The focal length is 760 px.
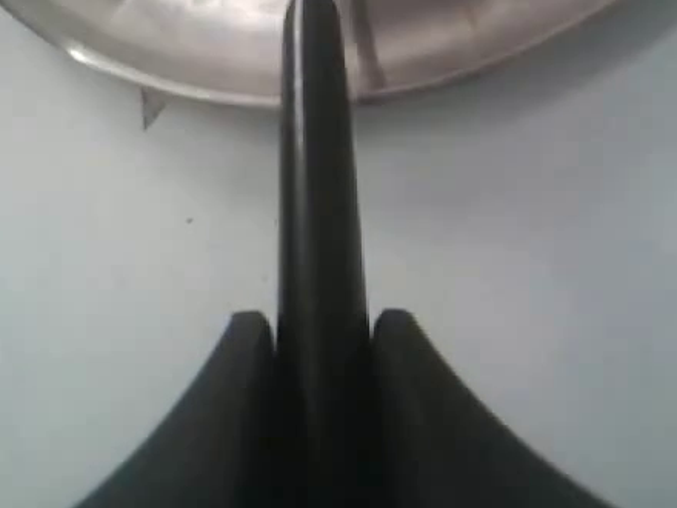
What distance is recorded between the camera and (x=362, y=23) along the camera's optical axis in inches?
8.36

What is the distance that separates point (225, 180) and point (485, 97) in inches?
3.04

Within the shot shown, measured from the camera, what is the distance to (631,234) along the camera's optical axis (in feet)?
0.663

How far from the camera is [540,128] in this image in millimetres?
208

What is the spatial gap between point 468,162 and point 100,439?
0.419 ft

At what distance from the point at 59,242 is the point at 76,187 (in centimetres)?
1.7

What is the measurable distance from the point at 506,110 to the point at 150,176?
104 millimetres

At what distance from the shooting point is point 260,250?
214mm

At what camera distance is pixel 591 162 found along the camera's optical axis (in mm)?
206

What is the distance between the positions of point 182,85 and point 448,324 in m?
0.098

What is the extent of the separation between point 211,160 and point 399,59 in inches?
2.41

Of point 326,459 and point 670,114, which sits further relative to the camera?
point 670,114

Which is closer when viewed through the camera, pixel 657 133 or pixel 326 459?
pixel 326 459

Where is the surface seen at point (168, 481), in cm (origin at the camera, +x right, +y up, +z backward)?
(-1.7, -2.2, -7.7)

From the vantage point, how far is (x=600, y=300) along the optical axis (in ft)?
0.660

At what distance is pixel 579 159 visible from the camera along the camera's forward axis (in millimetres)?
206

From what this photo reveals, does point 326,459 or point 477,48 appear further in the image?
point 477,48

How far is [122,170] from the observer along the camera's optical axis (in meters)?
0.222

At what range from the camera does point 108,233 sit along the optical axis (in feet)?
0.722

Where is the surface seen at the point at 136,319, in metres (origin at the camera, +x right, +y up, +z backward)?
(-0.058, -0.019, -0.216)

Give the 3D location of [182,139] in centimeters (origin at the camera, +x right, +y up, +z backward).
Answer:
(-4.6, 3.4, -22.1)
